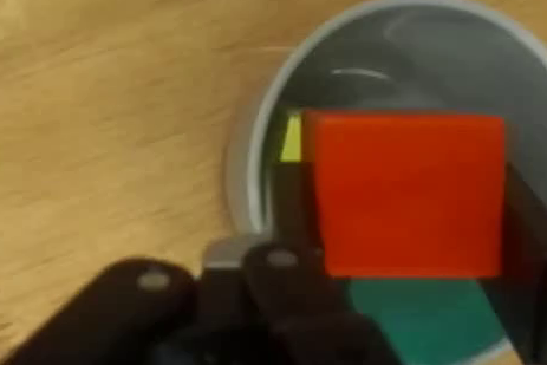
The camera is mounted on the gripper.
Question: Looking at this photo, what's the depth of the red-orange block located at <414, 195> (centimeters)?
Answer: 15.6cm.

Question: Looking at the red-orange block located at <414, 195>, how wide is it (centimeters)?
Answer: 3.5cm.

